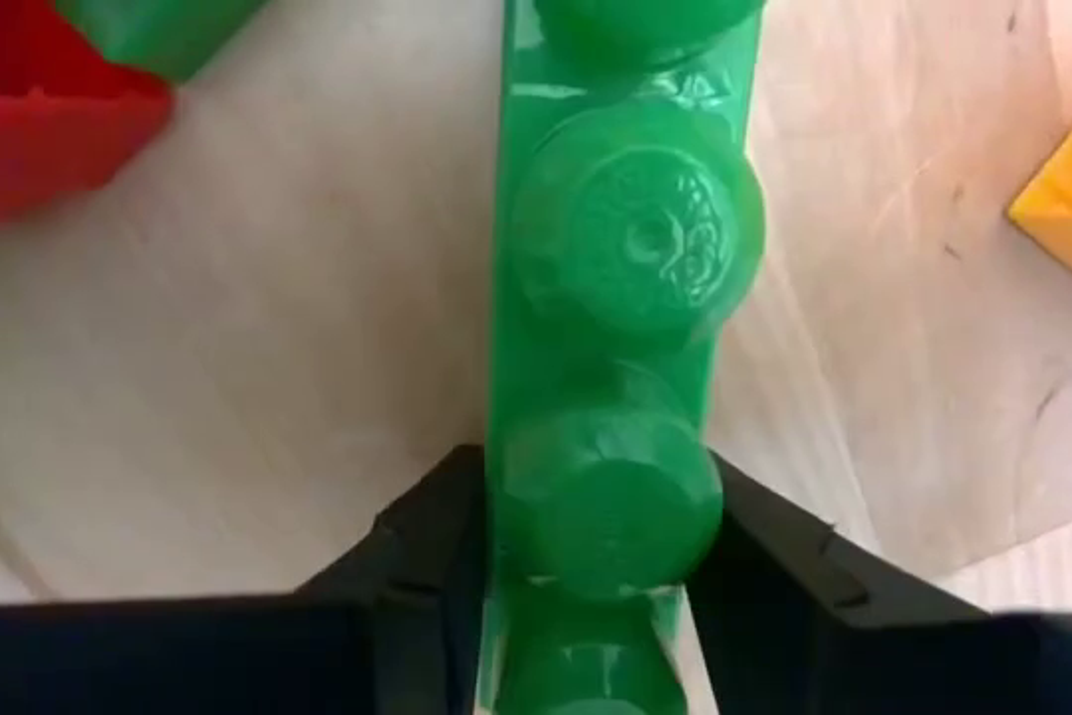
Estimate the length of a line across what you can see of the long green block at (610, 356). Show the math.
Physical span ≈ 2.8 cm
Opposite edges: (491, 351), (713, 361)
Span in the image = sqrt((713 - 491)^2 + (361 - 351)^2) = 222 px
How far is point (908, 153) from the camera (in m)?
0.101
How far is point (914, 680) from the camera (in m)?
0.047
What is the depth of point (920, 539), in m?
0.122
